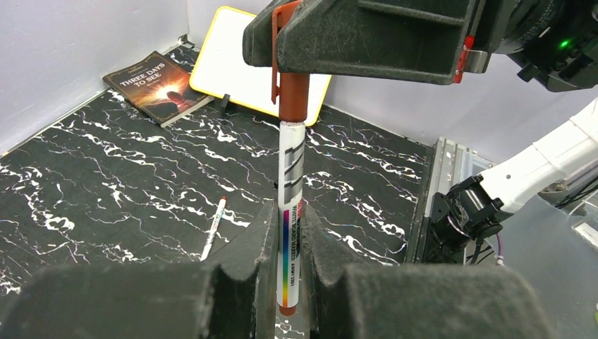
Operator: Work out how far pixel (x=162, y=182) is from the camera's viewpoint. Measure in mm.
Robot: 543 mm
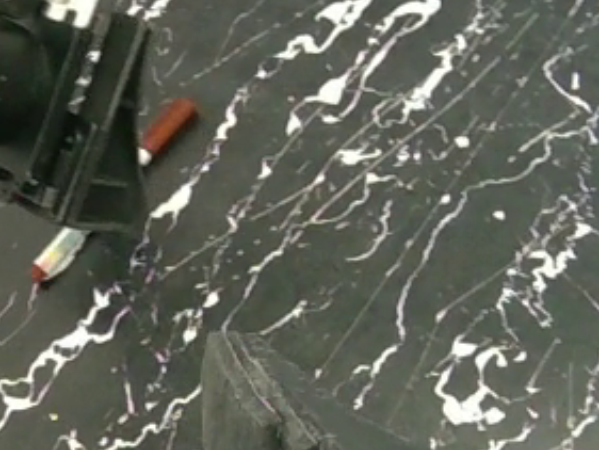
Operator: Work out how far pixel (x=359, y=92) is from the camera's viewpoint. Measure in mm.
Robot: 540 mm
